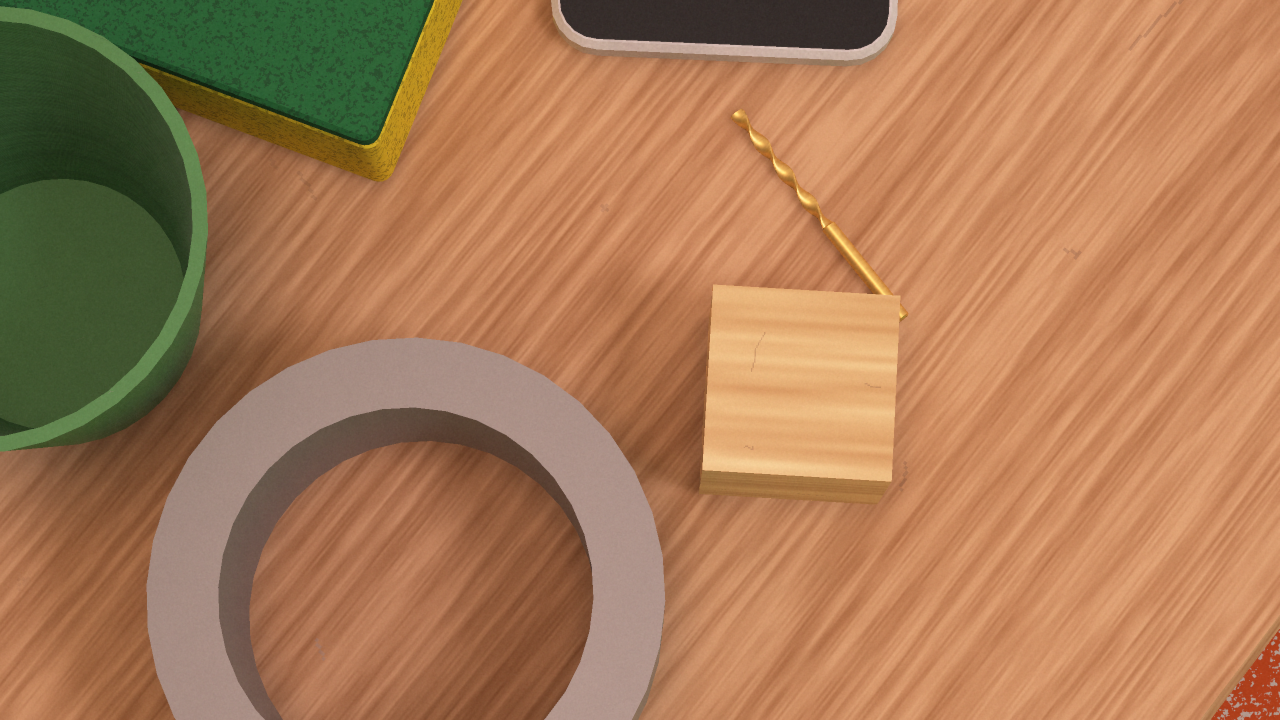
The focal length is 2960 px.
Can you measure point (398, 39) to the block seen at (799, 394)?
Looks like 11 centimeters.
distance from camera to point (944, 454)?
Its depth is about 65 centimeters.
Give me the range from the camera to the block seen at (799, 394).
Its depth is about 61 centimeters.
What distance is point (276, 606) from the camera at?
About 65 centimeters from the camera.
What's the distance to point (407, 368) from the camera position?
That's 61 centimeters.
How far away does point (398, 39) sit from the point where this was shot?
Point (398, 39) sits about 63 centimeters away.
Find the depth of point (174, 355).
Approximately 60 centimeters.
